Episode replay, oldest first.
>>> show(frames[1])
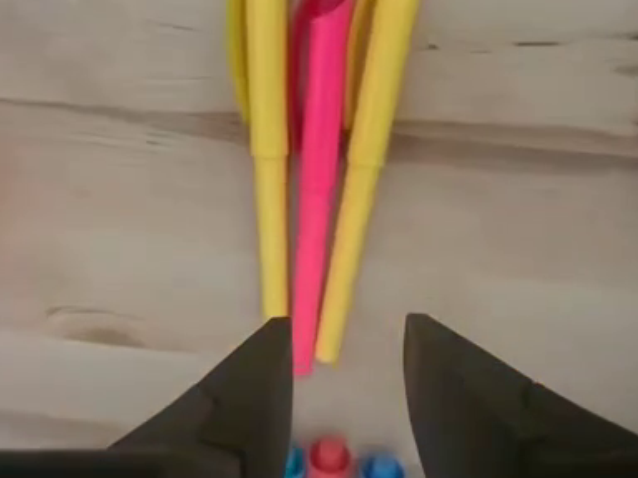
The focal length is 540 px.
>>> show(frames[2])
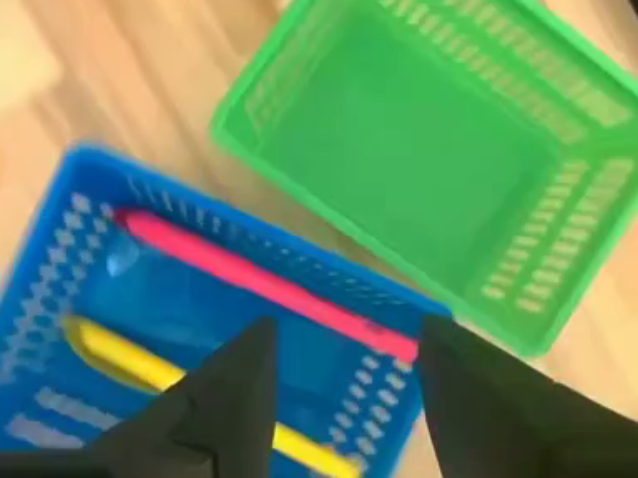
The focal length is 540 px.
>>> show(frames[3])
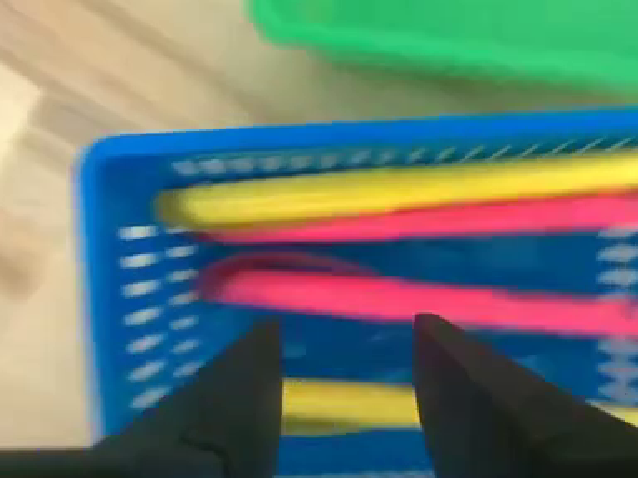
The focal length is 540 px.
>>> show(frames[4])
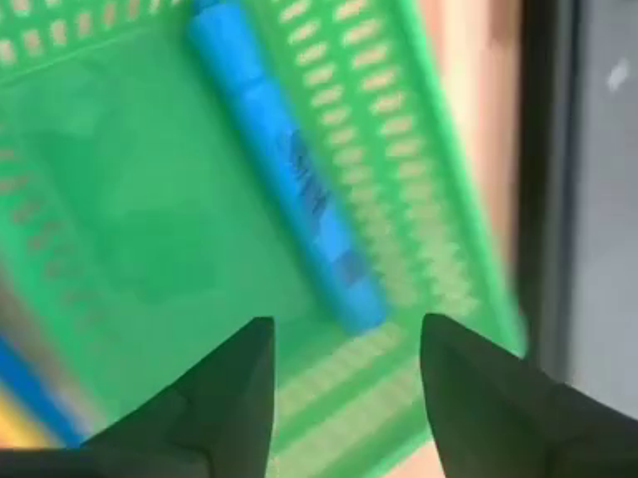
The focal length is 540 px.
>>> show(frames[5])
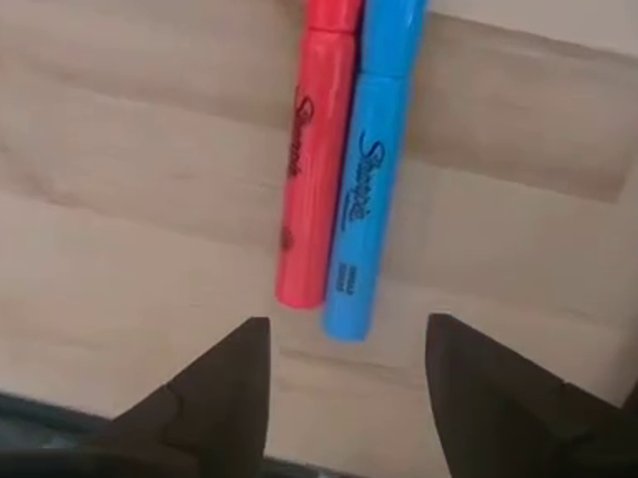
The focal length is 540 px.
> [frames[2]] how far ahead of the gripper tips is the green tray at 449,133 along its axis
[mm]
163
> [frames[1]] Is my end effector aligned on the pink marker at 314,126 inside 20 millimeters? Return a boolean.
false
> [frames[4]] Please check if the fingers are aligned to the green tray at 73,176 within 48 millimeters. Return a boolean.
false
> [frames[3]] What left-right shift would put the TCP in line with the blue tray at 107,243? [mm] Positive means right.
-55
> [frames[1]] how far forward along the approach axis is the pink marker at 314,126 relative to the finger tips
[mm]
66
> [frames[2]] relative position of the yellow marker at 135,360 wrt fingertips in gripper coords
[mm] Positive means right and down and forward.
-81, 67, 95
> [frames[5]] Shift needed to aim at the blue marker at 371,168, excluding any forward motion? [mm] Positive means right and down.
10, -19
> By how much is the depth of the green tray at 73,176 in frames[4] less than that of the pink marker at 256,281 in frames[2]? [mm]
57
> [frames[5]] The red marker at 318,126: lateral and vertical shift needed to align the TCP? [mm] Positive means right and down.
-7, -32
